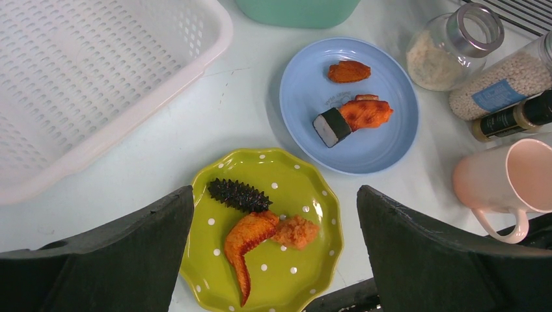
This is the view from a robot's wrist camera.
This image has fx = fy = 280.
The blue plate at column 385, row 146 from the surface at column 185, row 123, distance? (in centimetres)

26.9 centimetres

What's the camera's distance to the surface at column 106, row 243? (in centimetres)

7.7 centimetres

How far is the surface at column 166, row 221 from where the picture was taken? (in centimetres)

11.3 centimetres

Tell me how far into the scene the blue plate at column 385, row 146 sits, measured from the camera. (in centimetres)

38.8 centimetres

